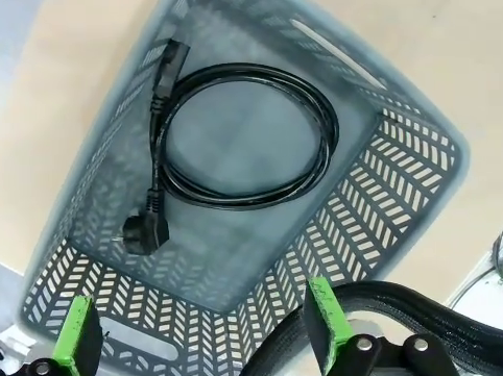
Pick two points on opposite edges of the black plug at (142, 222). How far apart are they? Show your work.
True size ≈ 3.8 cm
Edge pixels: (124, 224), (166, 221)
Apparent size = sqrt((166 - 124)^2 + (224 - 221)^2) = 42 px
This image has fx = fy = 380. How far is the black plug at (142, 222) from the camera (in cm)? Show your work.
Distance = focal length * true size / apparent size = 380 * 3.8 / 42 = 34.4 cm
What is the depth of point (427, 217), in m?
0.229
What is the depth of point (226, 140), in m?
0.328
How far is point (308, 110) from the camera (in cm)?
31.1
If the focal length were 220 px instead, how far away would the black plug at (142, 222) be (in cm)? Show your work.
Distance = focal length * true size / apparent size = 220 * 3.8 / 42 = 19.9 cm
